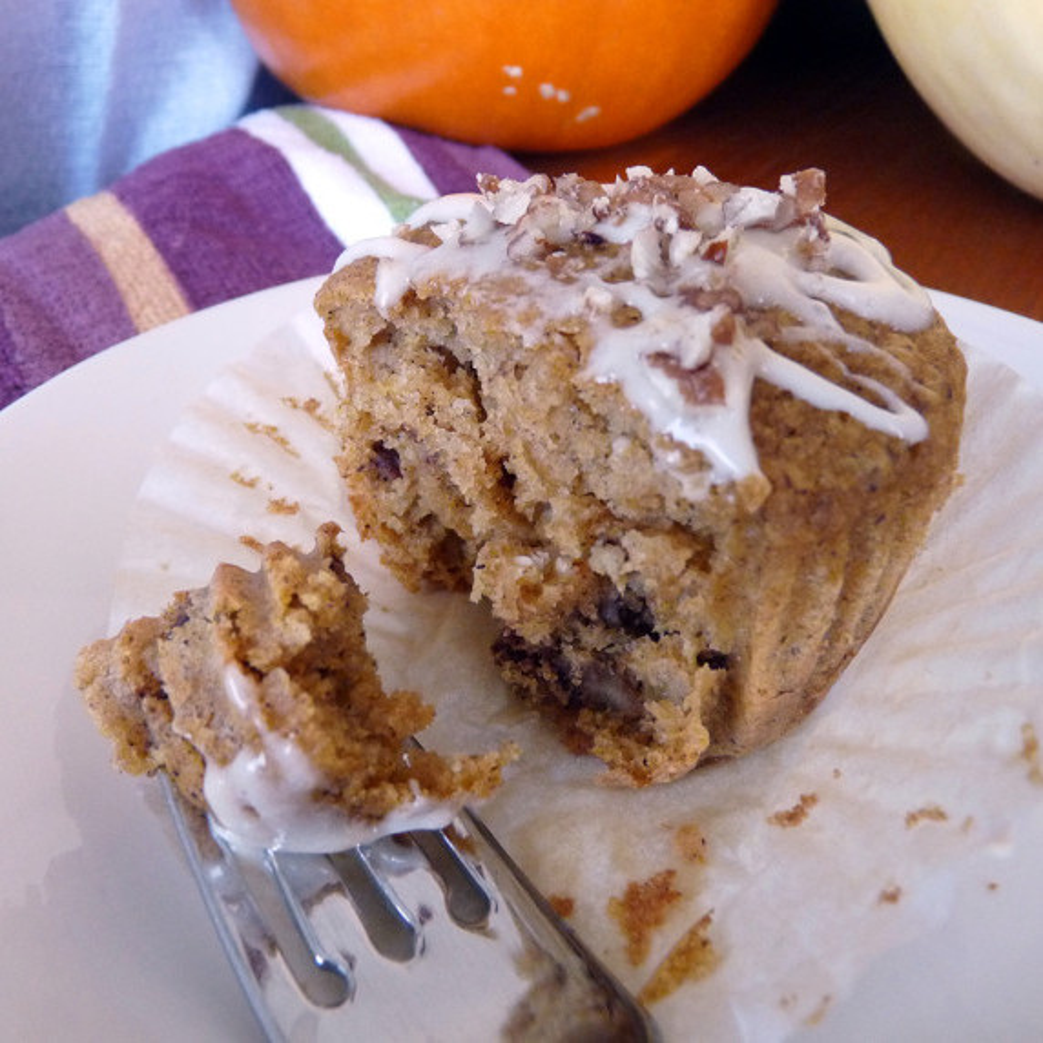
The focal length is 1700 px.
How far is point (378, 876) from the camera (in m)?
0.163
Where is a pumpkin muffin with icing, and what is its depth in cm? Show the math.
Pixel: (650, 442)
Endpoints: (349, 250), (890, 595)
Size in pixels = √((890 - 349)² + (595 - 250)²) = 642 px
Physical size ≈ 6.5 cm
Distance from the camera = focal length · physical size / size in pixels = 1700 · 6.5 / 642 = 17.2 cm
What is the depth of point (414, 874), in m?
0.164
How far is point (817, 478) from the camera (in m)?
0.159
